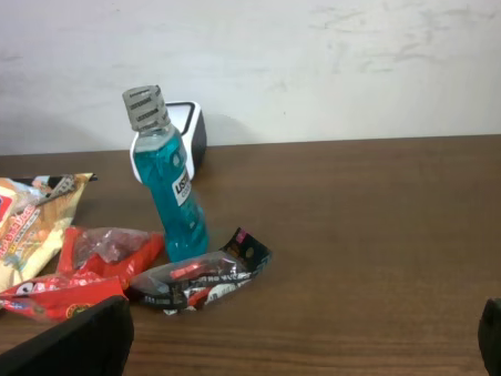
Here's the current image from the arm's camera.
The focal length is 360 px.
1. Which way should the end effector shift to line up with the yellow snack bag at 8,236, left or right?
left
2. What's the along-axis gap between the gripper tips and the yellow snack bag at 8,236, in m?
~0.238 meters
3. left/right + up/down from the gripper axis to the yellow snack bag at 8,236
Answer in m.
0.307 meters to the left, then 0.131 meters down
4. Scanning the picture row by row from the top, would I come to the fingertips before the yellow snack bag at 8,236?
no
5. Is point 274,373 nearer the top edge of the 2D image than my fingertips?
no
